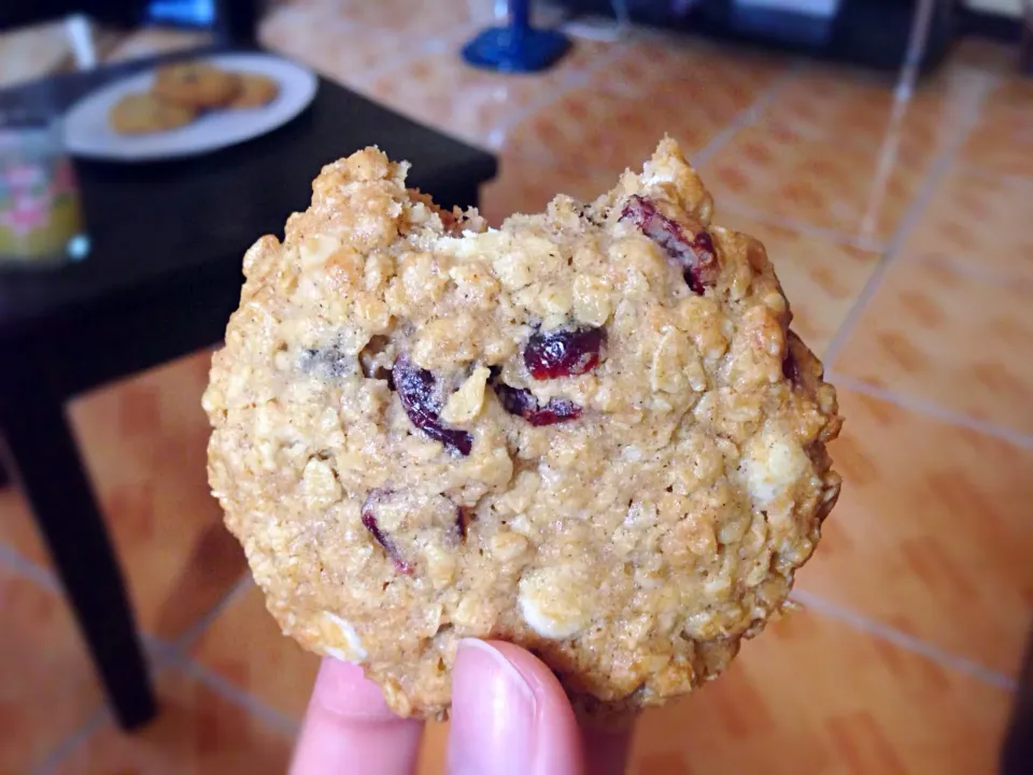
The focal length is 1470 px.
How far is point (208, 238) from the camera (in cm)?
26.6
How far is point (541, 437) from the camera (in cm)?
17.6
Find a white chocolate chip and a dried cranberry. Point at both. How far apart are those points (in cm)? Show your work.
White chocolate chip: pixel (772, 466), depth ≈ 17.8 cm
Dried cranberry: pixel (676, 242), depth ≈ 17.8 cm
Offset across the image ≈ 3.0 cm
Depth offset = 17.8 - 17.8 = 0.0 cm
Total distance = √(offset across the image² + depth offset²) = √(3.0² + 0.0²) = 3.0 cm
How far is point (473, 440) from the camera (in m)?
0.175
